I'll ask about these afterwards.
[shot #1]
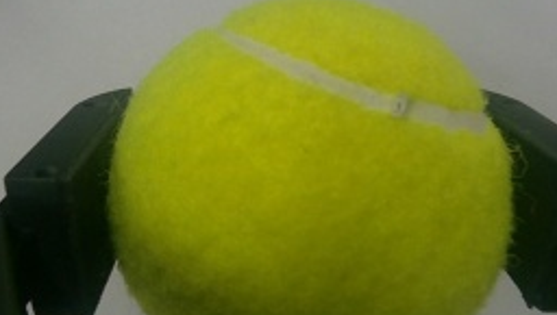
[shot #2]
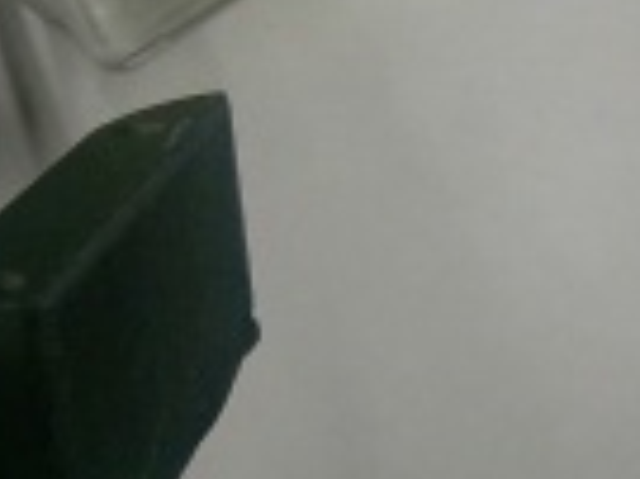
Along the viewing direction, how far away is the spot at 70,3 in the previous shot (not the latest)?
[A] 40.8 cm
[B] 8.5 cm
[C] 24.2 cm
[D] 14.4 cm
[C]
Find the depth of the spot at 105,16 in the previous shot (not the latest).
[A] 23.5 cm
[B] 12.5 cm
[A]
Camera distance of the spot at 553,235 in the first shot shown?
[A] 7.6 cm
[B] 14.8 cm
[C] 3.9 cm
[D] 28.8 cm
[A]
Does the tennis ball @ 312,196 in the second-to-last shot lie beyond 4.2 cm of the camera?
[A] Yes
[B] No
[A]
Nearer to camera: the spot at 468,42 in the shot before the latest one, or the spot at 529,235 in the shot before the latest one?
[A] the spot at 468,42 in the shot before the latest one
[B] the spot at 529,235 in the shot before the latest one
[B]
